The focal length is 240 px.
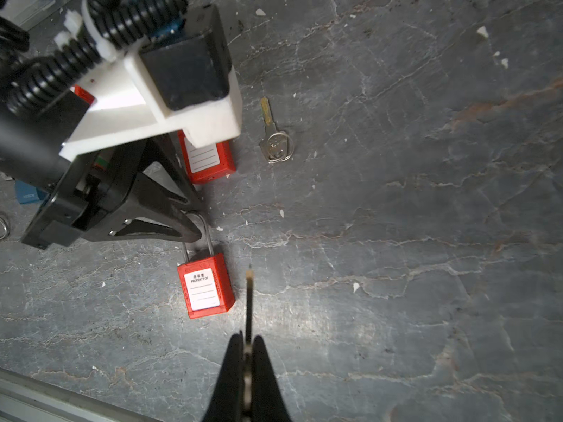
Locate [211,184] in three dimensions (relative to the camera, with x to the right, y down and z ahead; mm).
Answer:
(-66, -23, 213)

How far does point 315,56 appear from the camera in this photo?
0.198 m

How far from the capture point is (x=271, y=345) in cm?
21.0

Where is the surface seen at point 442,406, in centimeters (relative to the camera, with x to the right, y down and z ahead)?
(11.4, 13.3, 19.4)

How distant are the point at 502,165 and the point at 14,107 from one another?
0.895 feet

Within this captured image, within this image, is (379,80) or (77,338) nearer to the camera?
(379,80)

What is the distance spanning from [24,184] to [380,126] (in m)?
0.366

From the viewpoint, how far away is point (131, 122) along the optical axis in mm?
103

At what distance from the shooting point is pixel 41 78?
7.5cm

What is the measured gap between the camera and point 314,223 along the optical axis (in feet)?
0.661

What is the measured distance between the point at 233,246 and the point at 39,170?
0.142m

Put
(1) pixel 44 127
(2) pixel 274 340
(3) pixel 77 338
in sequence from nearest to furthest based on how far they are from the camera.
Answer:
1. (1) pixel 44 127
2. (2) pixel 274 340
3. (3) pixel 77 338

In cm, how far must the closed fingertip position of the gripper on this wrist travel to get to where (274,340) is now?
12.9

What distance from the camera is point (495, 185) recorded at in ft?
0.608

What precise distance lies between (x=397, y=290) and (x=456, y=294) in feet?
0.121

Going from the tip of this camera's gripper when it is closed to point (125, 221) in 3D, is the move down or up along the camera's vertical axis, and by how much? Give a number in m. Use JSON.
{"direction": "up", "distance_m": 0.044}

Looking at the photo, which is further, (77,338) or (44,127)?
(77,338)

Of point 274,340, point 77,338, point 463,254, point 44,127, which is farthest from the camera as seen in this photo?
point 77,338

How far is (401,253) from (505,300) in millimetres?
67

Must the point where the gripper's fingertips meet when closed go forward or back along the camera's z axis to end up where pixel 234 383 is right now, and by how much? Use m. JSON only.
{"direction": "back", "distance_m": 0.027}

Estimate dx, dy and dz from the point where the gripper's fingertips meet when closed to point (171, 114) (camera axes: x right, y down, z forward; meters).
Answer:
(-0.035, -0.091, 0.009)

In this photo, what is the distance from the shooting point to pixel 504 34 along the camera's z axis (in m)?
0.182

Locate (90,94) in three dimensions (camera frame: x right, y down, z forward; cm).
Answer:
(-9.9, -5.7, 10.9)

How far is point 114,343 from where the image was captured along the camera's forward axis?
233 millimetres

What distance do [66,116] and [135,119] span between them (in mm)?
44

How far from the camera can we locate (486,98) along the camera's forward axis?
185 millimetres
